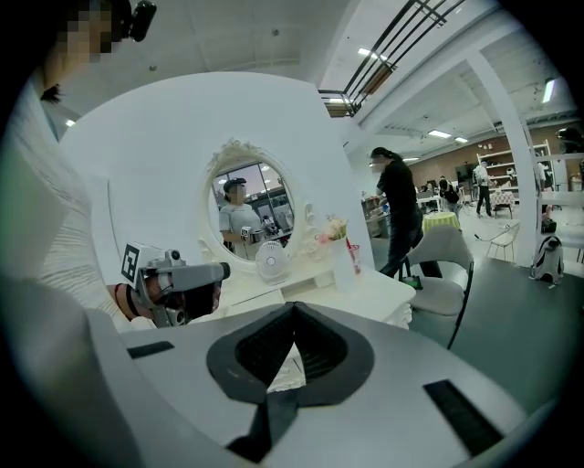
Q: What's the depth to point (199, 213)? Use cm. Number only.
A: 63.3
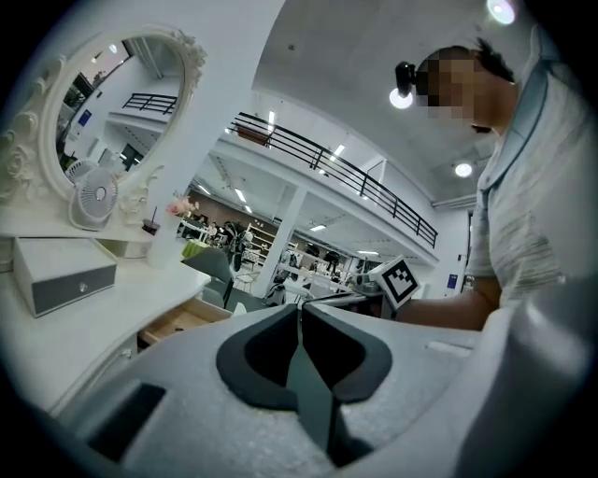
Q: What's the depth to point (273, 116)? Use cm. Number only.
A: 365.5
